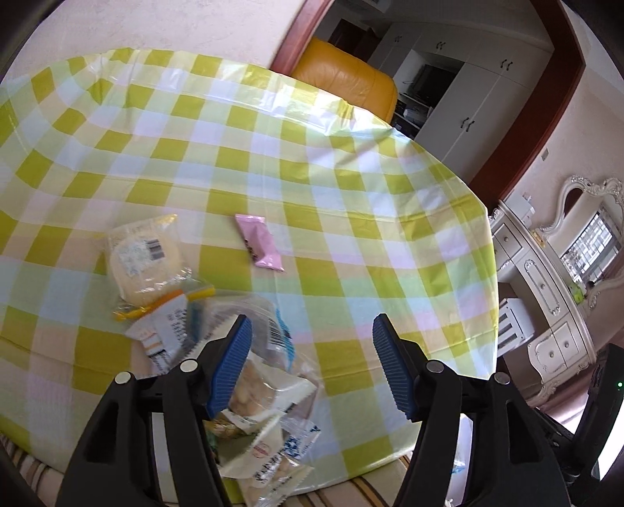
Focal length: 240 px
Input: Drawing a vertical line through the pale round cake packet seen at x=142, y=259, how many of the pink packet seen at x=259, y=242 and the pale round cake packet seen at x=142, y=259 lie strictly to its right in the picture: one or none?
Output: one
Input: Numbering them 1 and 2 from the left in this photo, which gets number 1, the pink packet seen at x=259, y=242 or the pale round cake packet seen at x=142, y=259?
Output: the pale round cake packet
Input: If the pale round cake packet seen at x=142, y=259 were moved to exactly where the pink packet seen at x=259, y=242 is, would it look bigger in the photo?
Output: no
